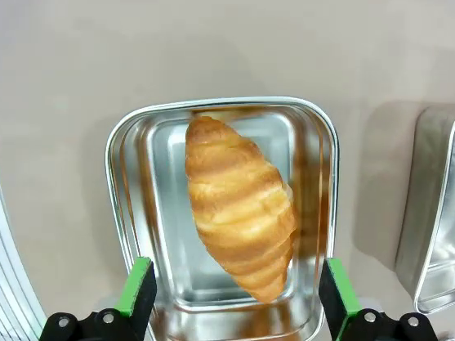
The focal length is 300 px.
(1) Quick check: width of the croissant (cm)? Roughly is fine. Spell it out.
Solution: six centimetres
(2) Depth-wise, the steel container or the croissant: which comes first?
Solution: the steel container
